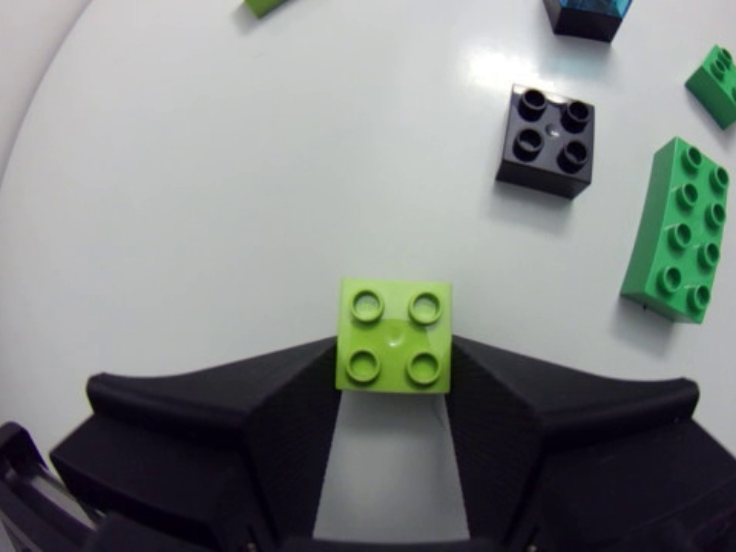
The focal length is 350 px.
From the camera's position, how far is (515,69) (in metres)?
0.117

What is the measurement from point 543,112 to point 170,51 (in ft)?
0.730

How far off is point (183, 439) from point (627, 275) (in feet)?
0.446

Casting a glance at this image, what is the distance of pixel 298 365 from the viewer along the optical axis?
2.68 inches

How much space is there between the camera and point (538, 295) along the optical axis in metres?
0.112

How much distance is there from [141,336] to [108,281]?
0.145ft

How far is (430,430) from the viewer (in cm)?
11.7

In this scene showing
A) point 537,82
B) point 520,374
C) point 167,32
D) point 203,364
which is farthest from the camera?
point 167,32

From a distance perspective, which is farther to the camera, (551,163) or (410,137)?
(410,137)

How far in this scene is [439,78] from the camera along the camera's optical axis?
0.125 metres

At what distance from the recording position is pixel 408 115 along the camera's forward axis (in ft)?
0.415

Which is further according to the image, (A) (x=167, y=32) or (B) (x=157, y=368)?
(A) (x=167, y=32)

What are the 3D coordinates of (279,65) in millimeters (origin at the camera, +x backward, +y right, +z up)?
(-143, -45, 101)

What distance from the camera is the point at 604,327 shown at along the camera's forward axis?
0.344 ft

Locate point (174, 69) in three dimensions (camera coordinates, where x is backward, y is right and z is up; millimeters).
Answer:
(-163, -123, 123)

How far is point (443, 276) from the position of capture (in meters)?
0.120

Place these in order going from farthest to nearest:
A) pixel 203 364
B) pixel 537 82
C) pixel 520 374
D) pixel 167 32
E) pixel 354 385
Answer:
pixel 167 32 → pixel 203 364 → pixel 537 82 → pixel 354 385 → pixel 520 374

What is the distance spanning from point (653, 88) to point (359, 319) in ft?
0.537

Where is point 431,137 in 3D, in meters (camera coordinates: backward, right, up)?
(-0.124, 0.024, 0.053)

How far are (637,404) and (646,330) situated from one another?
0.326 ft

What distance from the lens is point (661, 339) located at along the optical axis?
0.098 meters

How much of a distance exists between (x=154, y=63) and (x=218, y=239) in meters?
0.151
